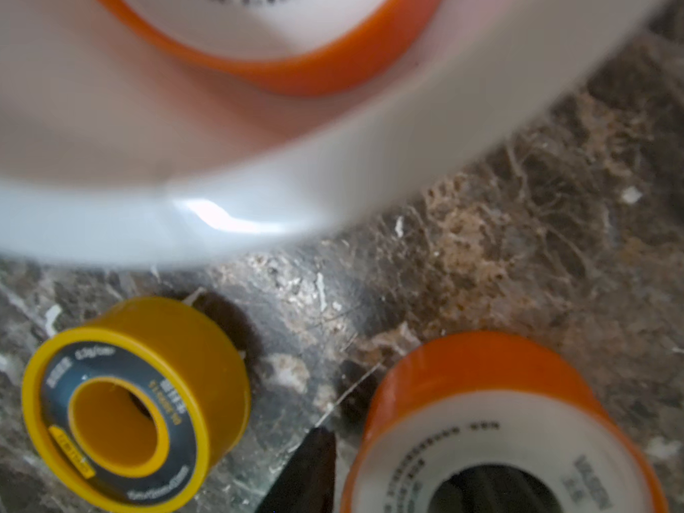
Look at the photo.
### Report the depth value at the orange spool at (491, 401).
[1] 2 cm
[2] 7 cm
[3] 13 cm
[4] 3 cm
2

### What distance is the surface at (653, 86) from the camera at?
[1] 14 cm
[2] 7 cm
2

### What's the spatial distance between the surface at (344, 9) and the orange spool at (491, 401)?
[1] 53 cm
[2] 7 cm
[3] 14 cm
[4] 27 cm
2

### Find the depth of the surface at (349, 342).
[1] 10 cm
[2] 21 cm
1

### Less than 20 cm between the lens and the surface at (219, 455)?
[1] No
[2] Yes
2

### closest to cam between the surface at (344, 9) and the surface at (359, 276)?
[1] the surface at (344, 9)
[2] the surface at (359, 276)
1

